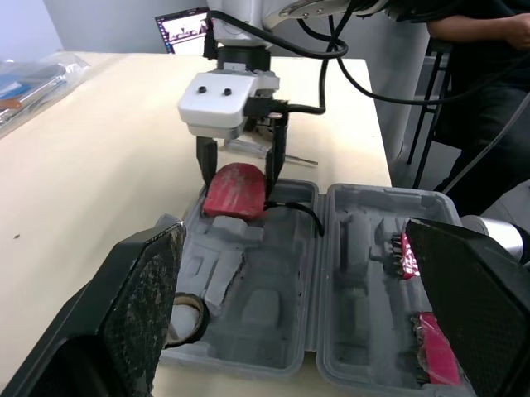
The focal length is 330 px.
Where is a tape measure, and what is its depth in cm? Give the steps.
Position in the image: (234, 188)
Edges: (209, 187), (265, 194)
Size in the image = √((265 - 209)² + (194 - 187)²) = 56 px
True size ≈ 5.5 cm
Depth = focal length × true size / size in the image = 330 × 5.5 / 56 = 32.4 cm
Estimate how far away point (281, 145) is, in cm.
30.0
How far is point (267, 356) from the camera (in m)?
0.210
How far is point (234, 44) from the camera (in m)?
0.266
